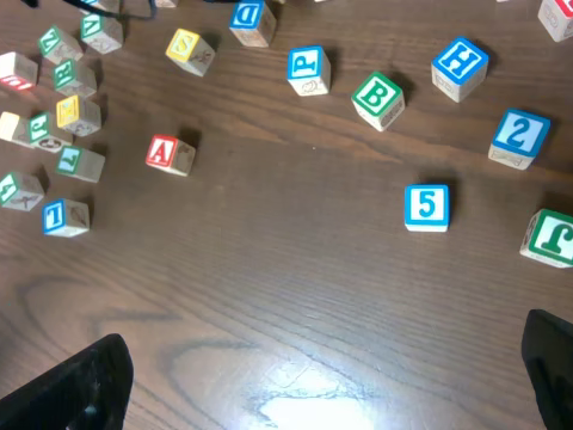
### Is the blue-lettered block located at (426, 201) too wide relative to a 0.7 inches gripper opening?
yes

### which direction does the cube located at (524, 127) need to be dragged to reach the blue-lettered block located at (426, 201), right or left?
left

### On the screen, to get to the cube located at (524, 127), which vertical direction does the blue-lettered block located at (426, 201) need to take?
up

